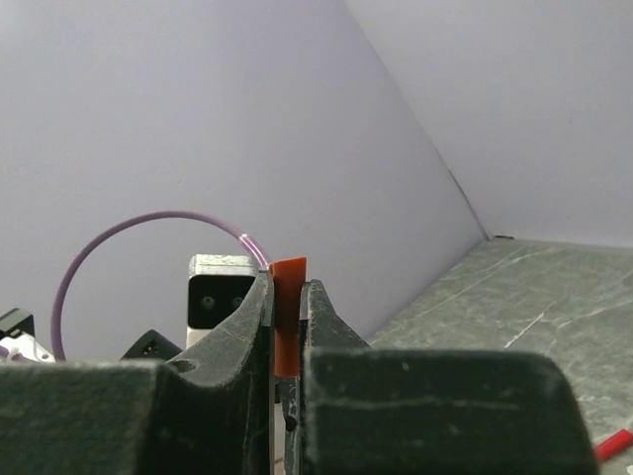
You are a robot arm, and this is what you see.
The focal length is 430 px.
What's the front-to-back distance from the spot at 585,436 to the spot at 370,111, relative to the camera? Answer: By about 81.9 cm.
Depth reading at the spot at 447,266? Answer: Depth: 92.5 cm.
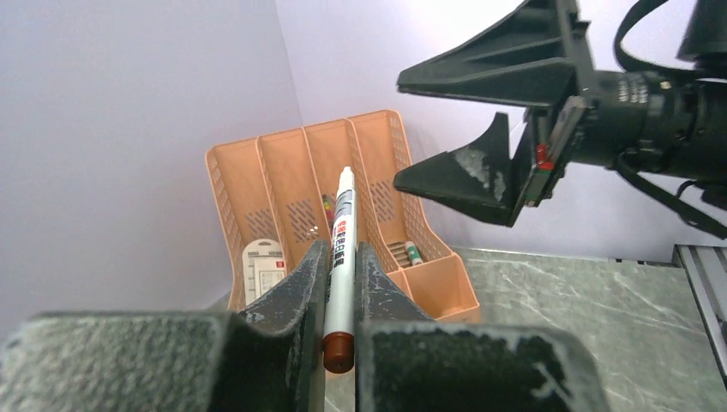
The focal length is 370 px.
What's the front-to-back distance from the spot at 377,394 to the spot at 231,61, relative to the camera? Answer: By about 67.3 cm.
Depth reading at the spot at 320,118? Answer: Depth: 83.5 cm.
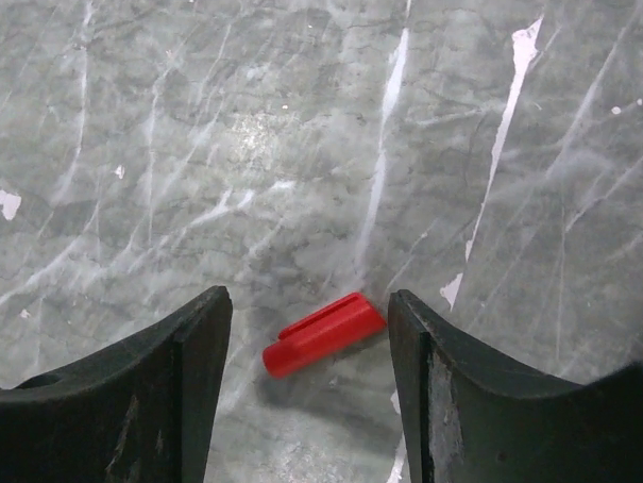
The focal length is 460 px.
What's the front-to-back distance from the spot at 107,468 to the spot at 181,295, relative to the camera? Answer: By about 10.3 cm.
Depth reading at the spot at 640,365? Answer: Depth: 3.5 cm.
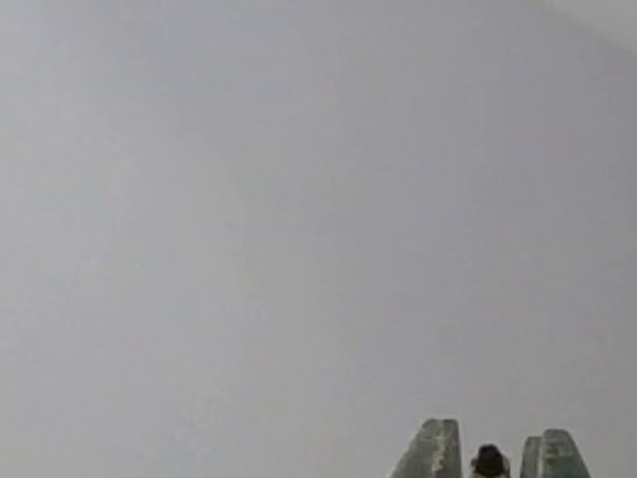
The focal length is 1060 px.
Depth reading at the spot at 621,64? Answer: Depth: 90.8 cm.
